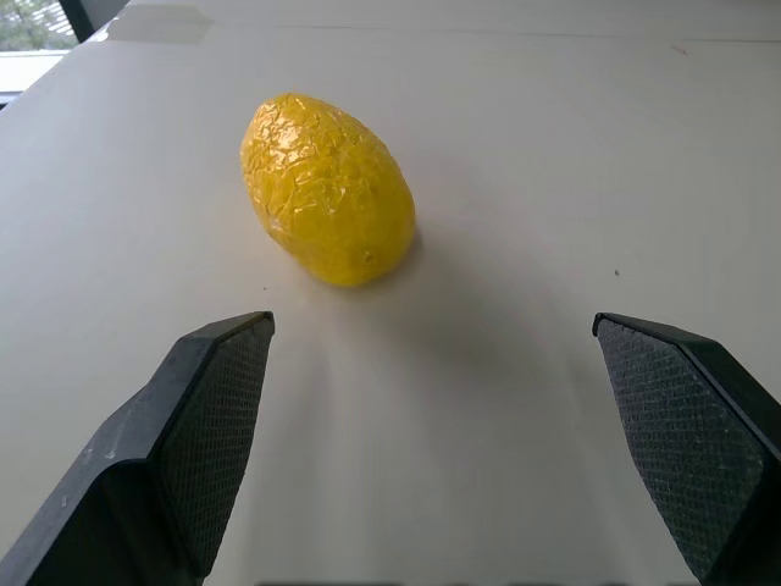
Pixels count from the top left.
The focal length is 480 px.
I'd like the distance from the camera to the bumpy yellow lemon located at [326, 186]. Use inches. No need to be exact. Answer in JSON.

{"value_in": 5}

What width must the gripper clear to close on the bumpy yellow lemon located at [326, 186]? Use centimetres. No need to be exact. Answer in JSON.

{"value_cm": 4}

